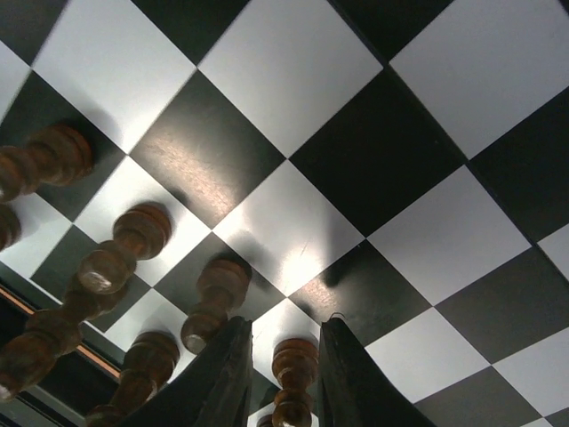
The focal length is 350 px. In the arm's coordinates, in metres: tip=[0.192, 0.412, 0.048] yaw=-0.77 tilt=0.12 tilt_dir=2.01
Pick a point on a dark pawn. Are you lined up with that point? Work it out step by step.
Dark pawn: pixel (153, 356)
Going straight down, the gripper lands at: (295, 299)
Error right in the picture ≈ -0.046 m
Error up in the picture ≈ -0.021 m
Picture right, in the arm's axes = (cos(yaw), sin(yaw)) = (cos(-0.77), sin(-0.77)) = (0.718, -0.696)
Picture up, in the arm's axes = (-sin(yaw), cos(yaw)) = (0.696, 0.718)
Move = error right · picture right + error up · picture up = -0.046 · (0.718, -0.696) + (-0.021) · (0.696, 0.718) = (-0.048, 0.017) m
Goal = tip + move = (0.192, 0.412) + (-0.048, 0.017) = (0.144, 0.429) m
Distance to move = √((-0.048)² + 0.017²) = 0.051 m
Lined up (within 0.02 m)? 0.051 ≥ 0.02, so no
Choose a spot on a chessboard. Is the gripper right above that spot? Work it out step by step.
Chessboard: pixel (368, 150)
Going straight down, the gripper lands at: (295, 299)
Error right in the picture ≈ 0.018 m
Error up in the picture ≈ 0.049 m
Picture right, in the arm's axes = (cos(yaw), sin(yaw)) = (cos(-0.77), sin(-0.77)) = (0.718, -0.696)
Picture up, in the arm's axes = (-sin(yaw), cos(yaw)) = (0.696, 0.718)
Move = error right · picture right + error up · picture up = 0.018 · (0.718, -0.696) + 0.049 · (0.696, 0.718) = (0.047, 0.023) m
Goal = tip + move = (0.192, 0.412) + (0.047, 0.023) = (0.239, 0.435) m
Distance to move = √(0.047² + 0.023²) = 0.052 m
Lined up (within 0.02 m)? 0.052 ≥ 0.02, so no
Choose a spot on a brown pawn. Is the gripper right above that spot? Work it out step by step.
Brown pawn: pixel (56, 157)
Going straight down, the gripper lands at: (295, 299)
Error right in the picture ≈ -0.060 m
Error up in the picture ≈ 0.048 m
Picture right, in the arm's axes = (cos(yaw), sin(yaw)) = (cos(-0.77), sin(-0.77)) = (0.718, -0.696)
Picture up, in the arm's axes = (-sin(yaw), cos(yaw)) = (0.696, 0.718)
Move = error right · picture right + error up · picture up = -0.060 · (0.718, -0.696) + 0.048 · (0.696, 0.718) = (-0.010, 0.076) m
Goal = tip + move = (0.192, 0.412) + (-0.010, 0.076) = (0.182, 0.488) m
Distance to move = √((-0.010)² + 0.076²) = 0.077 m
Lined up (within 0.02 m)? 0.077 ≥ 0.02, so no
